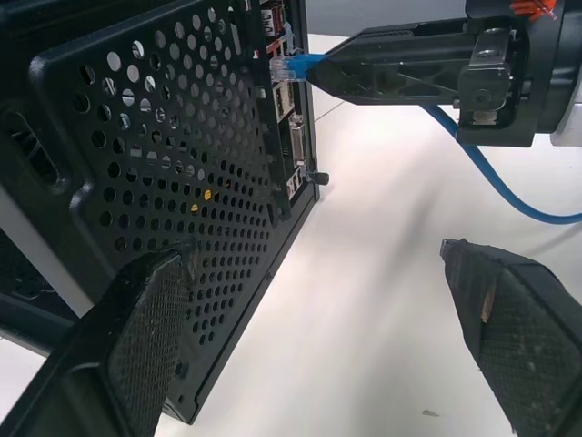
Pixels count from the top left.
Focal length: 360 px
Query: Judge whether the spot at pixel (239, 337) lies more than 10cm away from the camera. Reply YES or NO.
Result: YES
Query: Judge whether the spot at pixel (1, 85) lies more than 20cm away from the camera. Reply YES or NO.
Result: NO
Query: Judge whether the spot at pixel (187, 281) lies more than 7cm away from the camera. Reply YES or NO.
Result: YES
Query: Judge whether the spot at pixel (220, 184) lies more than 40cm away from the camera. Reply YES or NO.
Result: NO
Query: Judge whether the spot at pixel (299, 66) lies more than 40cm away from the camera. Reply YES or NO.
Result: NO
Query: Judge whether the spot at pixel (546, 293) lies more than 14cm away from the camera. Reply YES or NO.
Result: NO
